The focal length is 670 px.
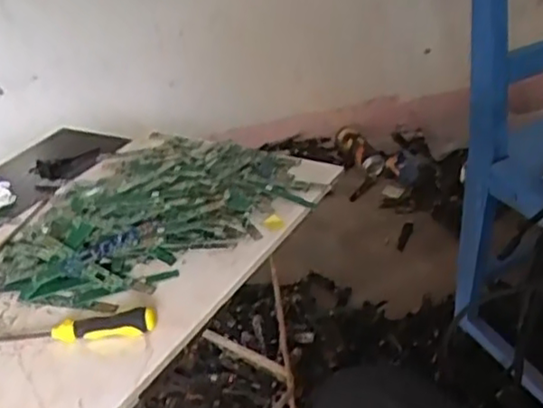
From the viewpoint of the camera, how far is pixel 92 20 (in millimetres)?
1373

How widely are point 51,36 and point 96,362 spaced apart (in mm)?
986

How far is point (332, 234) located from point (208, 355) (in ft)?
1.073

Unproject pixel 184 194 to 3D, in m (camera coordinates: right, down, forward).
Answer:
(-0.088, -0.010, 0.687)

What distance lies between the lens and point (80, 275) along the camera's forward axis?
62.9 cm

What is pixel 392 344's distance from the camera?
0.990 m

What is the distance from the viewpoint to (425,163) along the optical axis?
1304 mm

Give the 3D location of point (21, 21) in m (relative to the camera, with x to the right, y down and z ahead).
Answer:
(-0.488, -0.358, 1.345)

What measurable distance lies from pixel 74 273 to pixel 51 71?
0.907 meters

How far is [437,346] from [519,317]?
0.551 feet

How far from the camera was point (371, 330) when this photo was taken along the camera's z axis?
1015mm

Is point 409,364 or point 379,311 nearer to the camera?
point 409,364

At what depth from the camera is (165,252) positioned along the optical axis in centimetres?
65.4

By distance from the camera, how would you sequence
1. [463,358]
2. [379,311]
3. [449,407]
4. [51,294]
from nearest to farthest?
[449,407] < [51,294] < [463,358] < [379,311]

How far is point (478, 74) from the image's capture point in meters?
0.688

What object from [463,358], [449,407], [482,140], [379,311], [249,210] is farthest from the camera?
[379,311]

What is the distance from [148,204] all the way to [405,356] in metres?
0.477

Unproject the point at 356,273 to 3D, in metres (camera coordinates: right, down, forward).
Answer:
(0.155, 0.127, 1.209)

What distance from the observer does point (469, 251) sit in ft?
2.867

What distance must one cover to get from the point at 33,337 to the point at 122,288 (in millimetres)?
85

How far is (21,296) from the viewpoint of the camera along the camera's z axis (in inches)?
24.73

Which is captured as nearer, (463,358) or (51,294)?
(51,294)

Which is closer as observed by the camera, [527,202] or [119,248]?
[119,248]
